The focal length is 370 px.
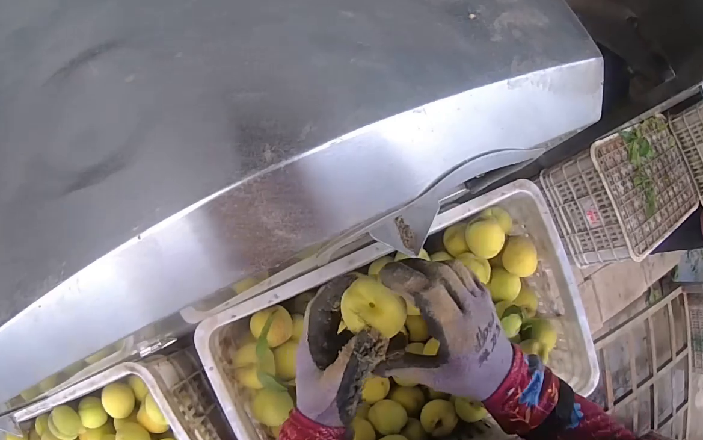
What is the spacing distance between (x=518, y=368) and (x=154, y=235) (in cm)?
29.8

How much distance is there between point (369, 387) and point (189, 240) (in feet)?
1.54

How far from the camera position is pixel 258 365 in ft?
1.50

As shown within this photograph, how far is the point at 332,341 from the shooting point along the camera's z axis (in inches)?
12.65

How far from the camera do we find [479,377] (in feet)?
0.90

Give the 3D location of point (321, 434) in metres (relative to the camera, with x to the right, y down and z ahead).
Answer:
(-0.025, 0.185, 0.283)

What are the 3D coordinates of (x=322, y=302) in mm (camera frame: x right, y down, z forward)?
(-26, 73, 323)

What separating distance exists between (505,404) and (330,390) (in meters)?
0.16

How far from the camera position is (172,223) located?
151 millimetres

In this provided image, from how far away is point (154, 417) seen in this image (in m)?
0.43

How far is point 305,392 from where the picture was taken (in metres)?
0.29

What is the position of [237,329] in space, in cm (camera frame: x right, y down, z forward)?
(-19.3, 18.3, 58.7)

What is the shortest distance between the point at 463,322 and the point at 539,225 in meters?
0.33

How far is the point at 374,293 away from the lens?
0.988 ft

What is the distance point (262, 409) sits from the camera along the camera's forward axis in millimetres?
445

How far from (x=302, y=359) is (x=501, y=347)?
0.17 metres

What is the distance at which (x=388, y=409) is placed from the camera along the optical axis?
20.54 inches
